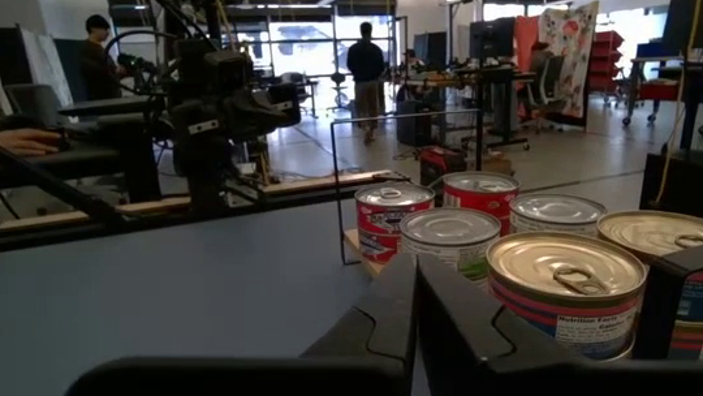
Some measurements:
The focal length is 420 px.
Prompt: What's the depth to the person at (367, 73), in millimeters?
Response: 4621 mm

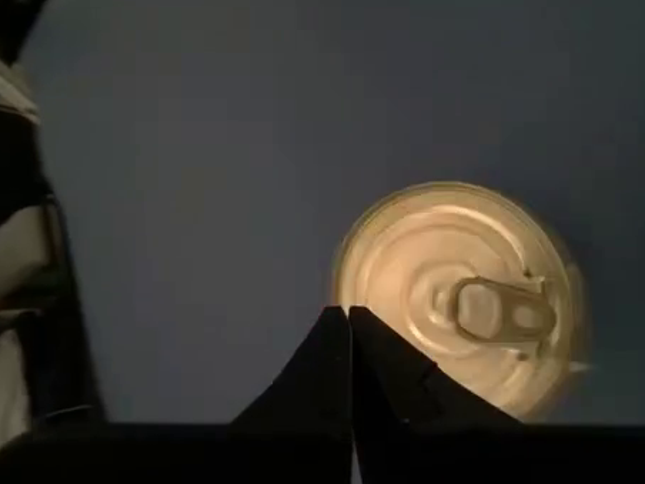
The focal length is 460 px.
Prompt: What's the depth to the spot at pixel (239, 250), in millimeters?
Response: 294 mm

